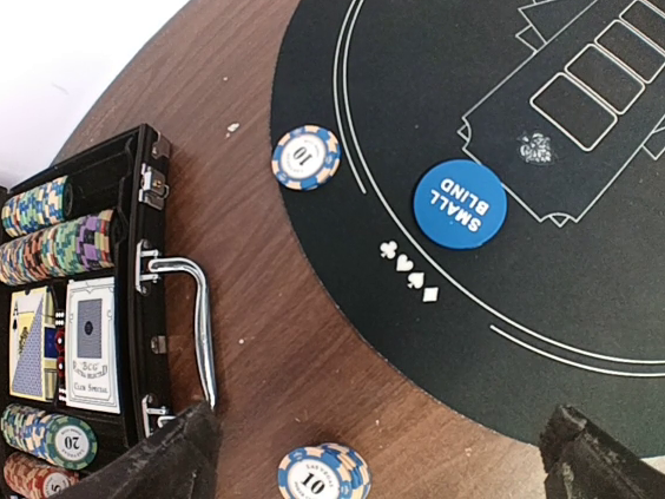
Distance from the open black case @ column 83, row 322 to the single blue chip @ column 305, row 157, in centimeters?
I'd say 19.2 centimeters.

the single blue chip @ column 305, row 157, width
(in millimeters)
roughly 41 millimeters

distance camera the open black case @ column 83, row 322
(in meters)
0.216 meters or so.

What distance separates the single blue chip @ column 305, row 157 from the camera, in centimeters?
About 22.4 centimeters.

